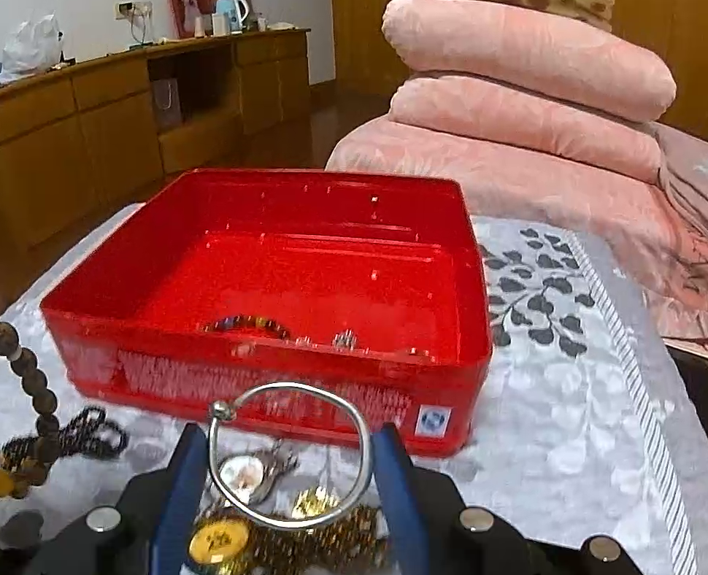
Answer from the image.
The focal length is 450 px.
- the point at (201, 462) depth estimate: 0.10 meters
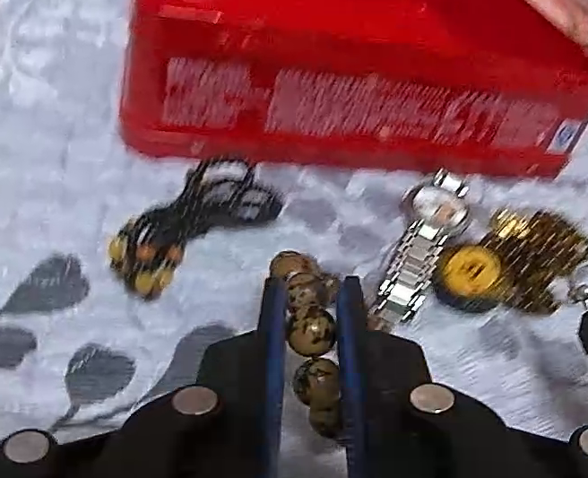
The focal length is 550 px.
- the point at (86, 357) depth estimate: 0.16 meters
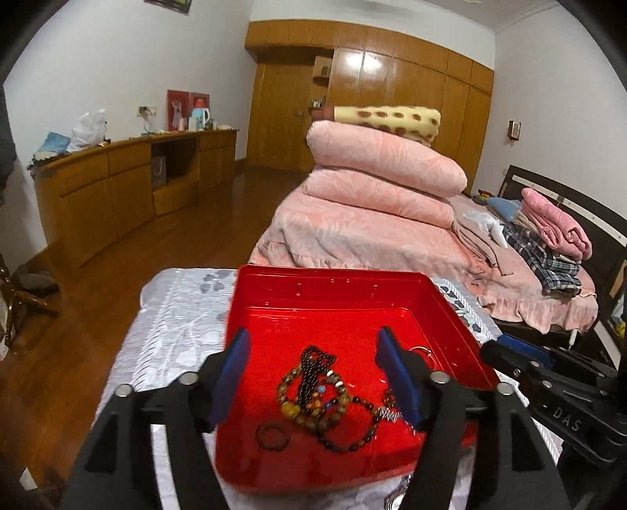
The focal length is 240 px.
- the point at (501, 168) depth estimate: 2.06 meters
